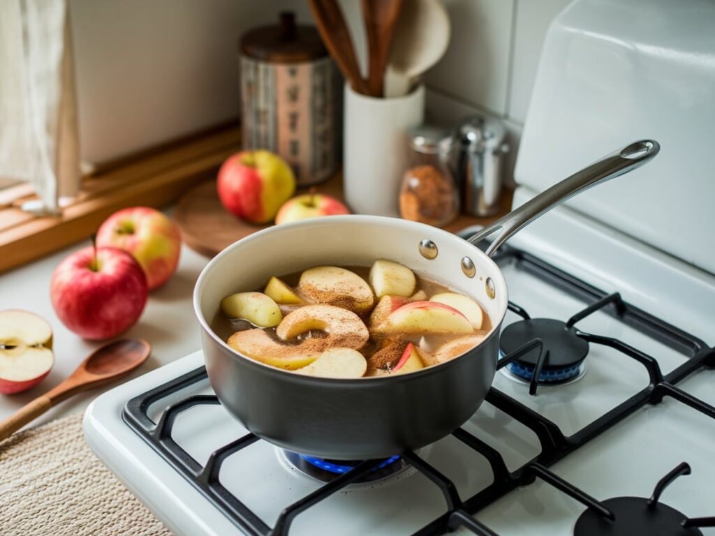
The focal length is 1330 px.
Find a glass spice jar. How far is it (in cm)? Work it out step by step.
Position in the image: (429, 179)
Edges: (429, 126), (429, 225)
Size in the image = 225 − 126 = 99 px
Actual size ≈ 9.4 cm
Depth = focal length × actual size / size in the image = 1330 × 9.4 / 99 = 126.3 cm
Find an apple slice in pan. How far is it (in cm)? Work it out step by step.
Position in the image: (306, 340)
Edges: (234, 350), (364, 325)
Size in the image = √((364 − 234)² + (350 − 325)²) = 132 px
Actual size ≈ 9.2 cm
Depth = focal length × actual size / size in the image = 1330 × 9.2 / 132 = 92.7 cm
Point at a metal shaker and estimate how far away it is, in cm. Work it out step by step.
Position in the image: (480, 164)
Edges: (480, 215), (481, 116)
Size in the image = √((481 − 480)² + (215 − 116)²) = 99 px
Actual size ≈ 9.6 cm
Depth = focal length × actual size / size in the image = 1330 × 9.6 / 99 = 129.0 cm
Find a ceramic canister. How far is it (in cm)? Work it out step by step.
Position in the image: (291, 98)
Edges: (272, 26), (314, 183)
Size in the image = √((314 − 272)² + (183 − 26)²) = 163 px
Actual size ≈ 16.8 cm
Depth = focal length × actual size / size in the image = 1330 × 16.8 / 163 = 137.1 cm
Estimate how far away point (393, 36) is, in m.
1.291
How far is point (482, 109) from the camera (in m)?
1.341
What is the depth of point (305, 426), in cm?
84.3
